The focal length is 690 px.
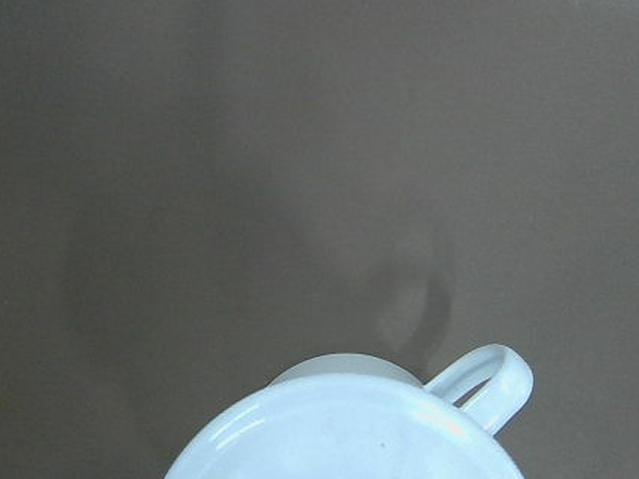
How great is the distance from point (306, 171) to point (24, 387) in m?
0.161

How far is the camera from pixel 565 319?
314 mm

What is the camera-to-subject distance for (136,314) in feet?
1.019

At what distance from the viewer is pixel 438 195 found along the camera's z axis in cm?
31.2

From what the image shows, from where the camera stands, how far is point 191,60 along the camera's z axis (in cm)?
30.9

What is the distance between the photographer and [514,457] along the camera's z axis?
315 mm

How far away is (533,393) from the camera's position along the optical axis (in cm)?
31.5

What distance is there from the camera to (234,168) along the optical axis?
310 mm

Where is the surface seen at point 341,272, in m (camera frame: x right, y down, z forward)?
(0.010, 0.015, 0.312)

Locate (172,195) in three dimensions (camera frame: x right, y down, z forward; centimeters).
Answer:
(-6.6, -2.0, 31.0)

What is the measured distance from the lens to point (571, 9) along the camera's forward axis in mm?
310

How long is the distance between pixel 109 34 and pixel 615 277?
0.252m

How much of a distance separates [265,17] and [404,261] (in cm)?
12.6

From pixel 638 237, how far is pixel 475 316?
80mm

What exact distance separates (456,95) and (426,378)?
128 mm

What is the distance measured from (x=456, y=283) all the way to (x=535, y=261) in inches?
1.44

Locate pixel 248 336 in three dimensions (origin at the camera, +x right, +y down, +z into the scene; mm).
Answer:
(-32, 44, 312)

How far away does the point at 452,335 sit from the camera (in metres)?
0.314
